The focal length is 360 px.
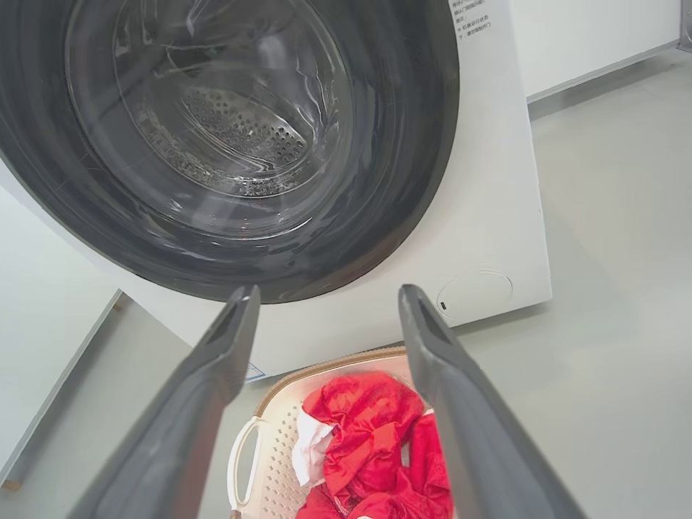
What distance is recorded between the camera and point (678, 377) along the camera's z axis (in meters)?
0.414

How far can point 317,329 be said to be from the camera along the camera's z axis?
1.920 ft

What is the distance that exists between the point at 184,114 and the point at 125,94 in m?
0.062

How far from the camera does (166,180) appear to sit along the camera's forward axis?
18.29 inches

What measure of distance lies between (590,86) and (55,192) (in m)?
1.299

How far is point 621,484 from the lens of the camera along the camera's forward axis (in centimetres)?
35.7

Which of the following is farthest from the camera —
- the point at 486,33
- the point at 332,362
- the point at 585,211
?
the point at 585,211

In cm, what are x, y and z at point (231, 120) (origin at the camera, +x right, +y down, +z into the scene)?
(-13.7, -16.6, 43.8)

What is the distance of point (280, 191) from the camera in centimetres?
47.3

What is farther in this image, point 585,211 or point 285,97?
point 585,211

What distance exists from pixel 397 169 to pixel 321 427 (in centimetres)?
33.4

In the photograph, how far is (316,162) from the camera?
0.448 m

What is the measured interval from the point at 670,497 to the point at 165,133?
686 mm

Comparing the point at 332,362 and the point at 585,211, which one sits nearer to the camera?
the point at 332,362

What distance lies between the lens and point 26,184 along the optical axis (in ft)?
1.314

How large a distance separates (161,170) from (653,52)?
45.72 inches

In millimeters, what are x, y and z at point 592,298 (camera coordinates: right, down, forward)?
(387, 62, 552)

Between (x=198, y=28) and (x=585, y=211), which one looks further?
(x=585, y=211)

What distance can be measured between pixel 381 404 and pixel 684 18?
3.776 feet

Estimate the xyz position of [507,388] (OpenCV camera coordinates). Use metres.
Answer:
(0.235, 0.187, 0.502)

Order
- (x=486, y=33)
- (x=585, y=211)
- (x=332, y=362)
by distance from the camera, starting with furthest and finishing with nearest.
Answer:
1. (x=585, y=211)
2. (x=332, y=362)
3. (x=486, y=33)

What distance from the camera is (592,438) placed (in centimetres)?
40.5

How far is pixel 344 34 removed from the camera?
1.125 ft
